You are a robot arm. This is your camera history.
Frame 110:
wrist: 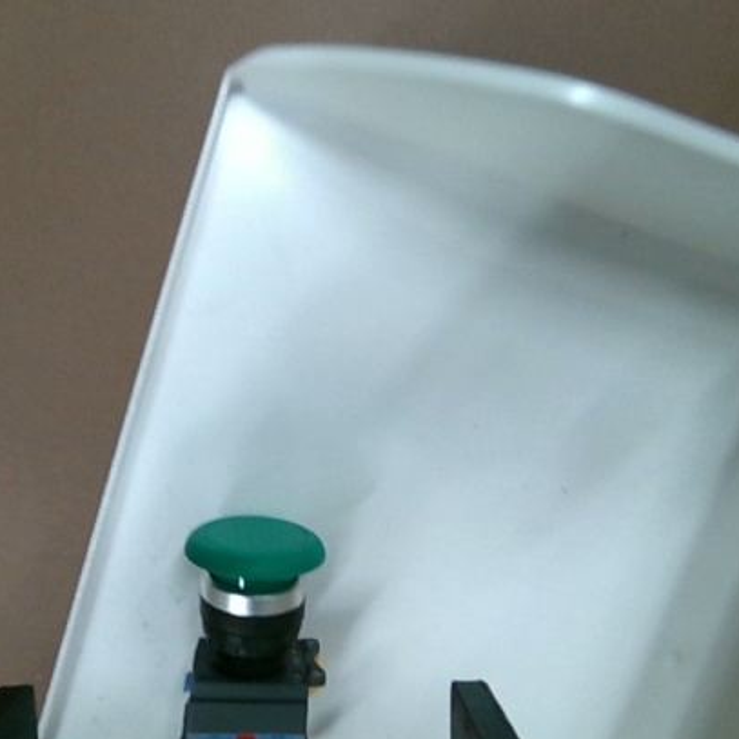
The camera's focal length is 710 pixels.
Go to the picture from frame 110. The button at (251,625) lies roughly 2.4 cm from the fingertips.
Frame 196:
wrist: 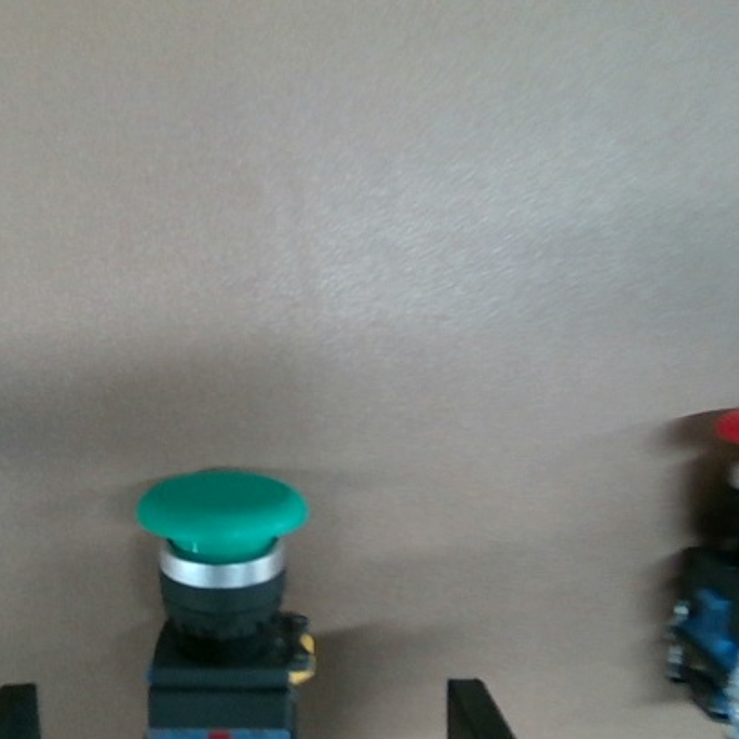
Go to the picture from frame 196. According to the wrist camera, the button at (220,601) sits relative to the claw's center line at 2.3 cm up.
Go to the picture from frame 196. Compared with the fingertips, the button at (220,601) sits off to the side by 0.5 cm to the left.
